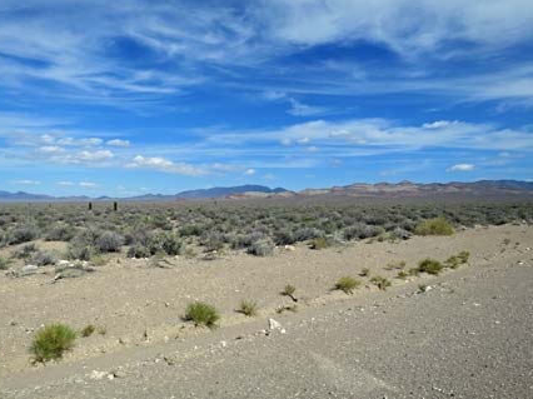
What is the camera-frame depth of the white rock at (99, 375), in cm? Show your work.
Edges: (89, 374), (107, 376)
Physical size across the line of sight ≈ 28.0 cm
Apparent size = √((107 - 89)² + (376 - 374)²) = 18 px
Focal length ≈ 480 px
Depth = focal length × physical size / apparent size = 480 × 28.0 / 18 = 746.7 cm
